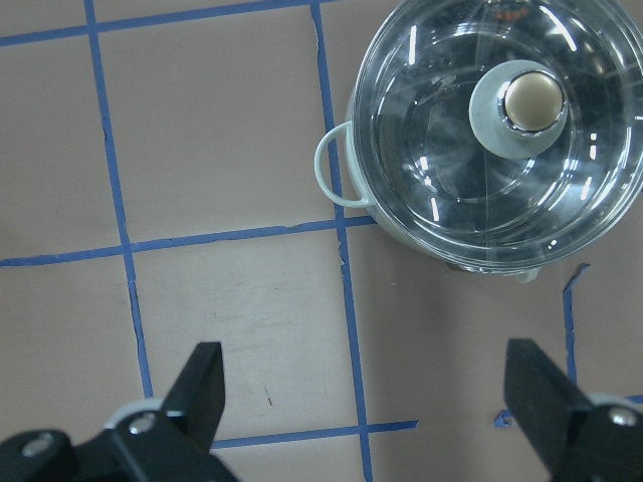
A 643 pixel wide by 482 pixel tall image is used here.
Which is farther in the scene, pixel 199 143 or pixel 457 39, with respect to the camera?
pixel 199 143

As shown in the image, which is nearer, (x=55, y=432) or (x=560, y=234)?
(x=55, y=432)

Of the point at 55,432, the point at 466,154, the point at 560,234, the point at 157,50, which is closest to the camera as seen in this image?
the point at 55,432

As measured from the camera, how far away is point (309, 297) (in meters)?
0.517

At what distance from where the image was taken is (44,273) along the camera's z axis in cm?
51.9

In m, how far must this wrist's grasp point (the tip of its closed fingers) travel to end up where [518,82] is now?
0.238

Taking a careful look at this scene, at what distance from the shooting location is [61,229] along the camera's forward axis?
0.514 meters

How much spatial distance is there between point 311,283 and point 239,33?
0.906ft

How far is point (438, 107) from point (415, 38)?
0.073 m

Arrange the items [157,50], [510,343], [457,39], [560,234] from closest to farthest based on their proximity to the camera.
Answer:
[510,343] → [560,234] → [457,39] → [157,50]

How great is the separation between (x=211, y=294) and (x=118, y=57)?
0.272 metres

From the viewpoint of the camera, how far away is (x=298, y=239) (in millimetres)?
511

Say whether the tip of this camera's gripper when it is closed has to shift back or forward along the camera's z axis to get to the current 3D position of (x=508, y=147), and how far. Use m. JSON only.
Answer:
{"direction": "forward", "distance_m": 0.173}

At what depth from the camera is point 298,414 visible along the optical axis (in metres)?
0.529

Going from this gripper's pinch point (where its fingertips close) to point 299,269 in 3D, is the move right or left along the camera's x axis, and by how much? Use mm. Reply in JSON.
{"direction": "left", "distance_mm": 44}

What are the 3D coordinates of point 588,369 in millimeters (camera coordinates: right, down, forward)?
(286, 144, 518)

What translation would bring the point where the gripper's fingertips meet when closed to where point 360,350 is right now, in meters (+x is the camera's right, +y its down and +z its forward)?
(0.022, 0.085, 0.362)

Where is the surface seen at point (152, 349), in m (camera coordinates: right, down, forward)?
(-0.198, 0.124, 0.524)

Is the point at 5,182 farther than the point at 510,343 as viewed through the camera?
Yes

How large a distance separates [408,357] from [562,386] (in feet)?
1.374

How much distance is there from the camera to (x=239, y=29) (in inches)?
19.40

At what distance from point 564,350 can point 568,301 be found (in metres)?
0.055

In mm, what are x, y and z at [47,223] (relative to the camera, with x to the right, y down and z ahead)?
(-309, -17, 514)

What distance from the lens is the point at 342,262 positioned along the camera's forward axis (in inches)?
20.18

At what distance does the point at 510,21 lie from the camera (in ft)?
1.311

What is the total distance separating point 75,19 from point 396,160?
371mm

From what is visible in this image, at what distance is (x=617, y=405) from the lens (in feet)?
0.338
